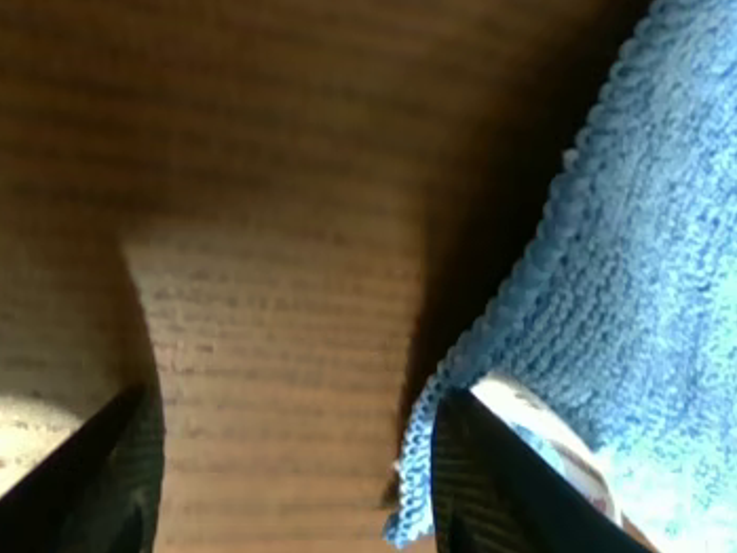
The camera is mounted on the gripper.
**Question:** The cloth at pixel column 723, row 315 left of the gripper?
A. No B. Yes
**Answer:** A. No

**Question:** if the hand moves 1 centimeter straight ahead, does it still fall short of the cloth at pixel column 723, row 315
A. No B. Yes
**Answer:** B. Yes

